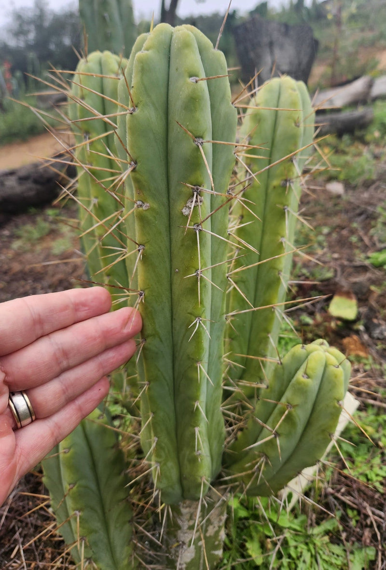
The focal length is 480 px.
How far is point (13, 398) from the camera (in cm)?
26.0
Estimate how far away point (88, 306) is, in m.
0.274
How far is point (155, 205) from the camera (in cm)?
23.2
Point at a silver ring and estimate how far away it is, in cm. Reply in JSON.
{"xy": [21, 409], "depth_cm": 26.0}
